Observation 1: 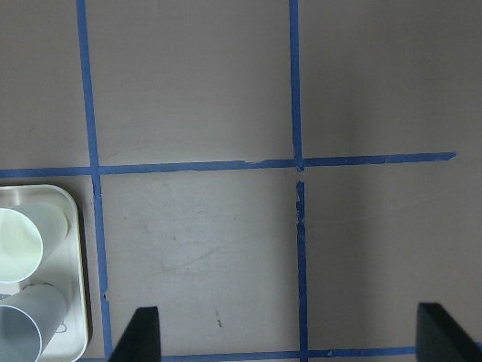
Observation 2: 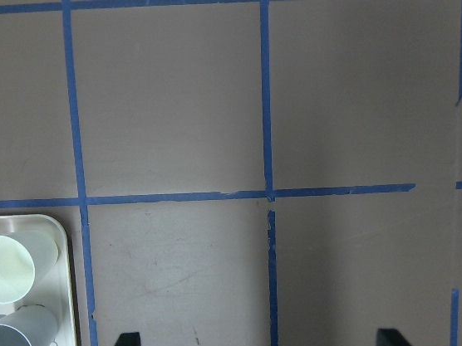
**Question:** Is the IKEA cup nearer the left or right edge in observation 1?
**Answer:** left

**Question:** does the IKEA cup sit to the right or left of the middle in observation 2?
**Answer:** left

